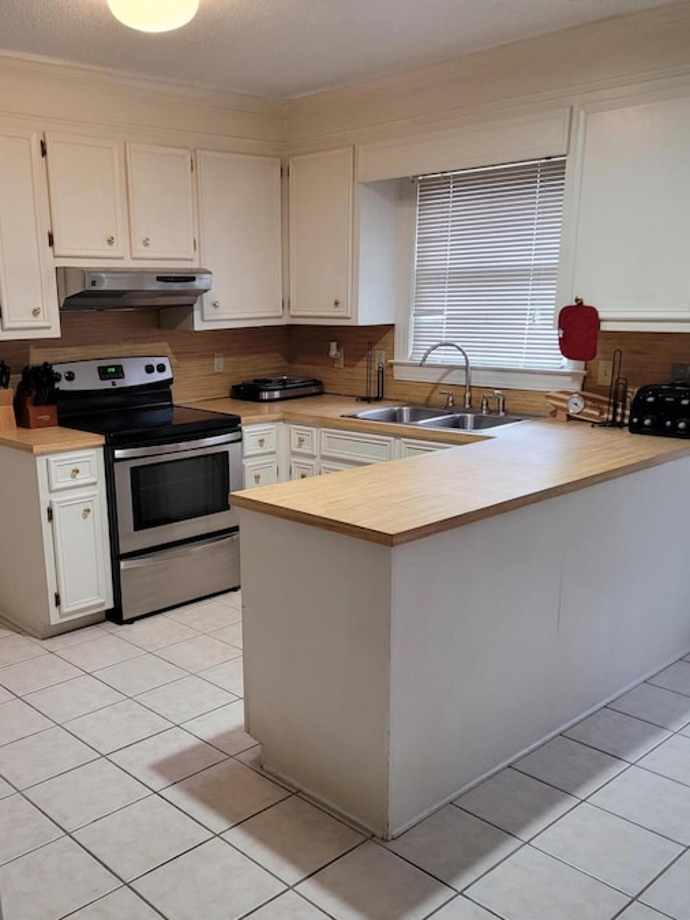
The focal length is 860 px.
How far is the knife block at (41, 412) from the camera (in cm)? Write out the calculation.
Endpoints: (21, 414), (57, 414)
True span ~ 17.4 cm
Apparent span = 57 - 21 = 36 px
Distance = focal length * true span / apparent span = 860 * 17.4 / 36 = 415.7 cm
